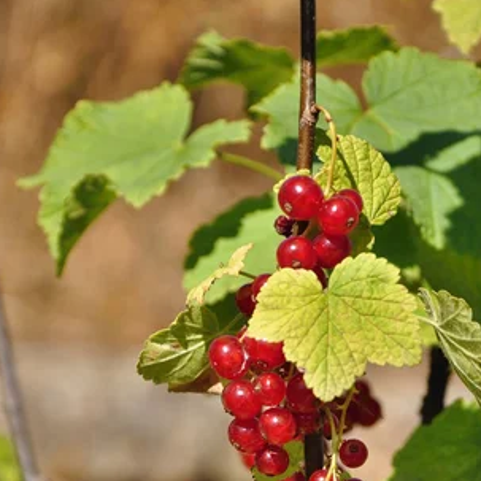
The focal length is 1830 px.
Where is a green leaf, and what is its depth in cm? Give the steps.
Location: (121, 159)
Edges: (40, 210), (242, 121)
Apparent span = √((242 − 40)² + (210 − 121)²) = 221 px
Actual span ≈ 5.5 cm
Depth = focal length × actual span / apparent span = 1830 × 5.5 / 221 = 45.5 cm
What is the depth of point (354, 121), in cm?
43.1
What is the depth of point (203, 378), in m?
0.339
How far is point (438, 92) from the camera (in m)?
0.434
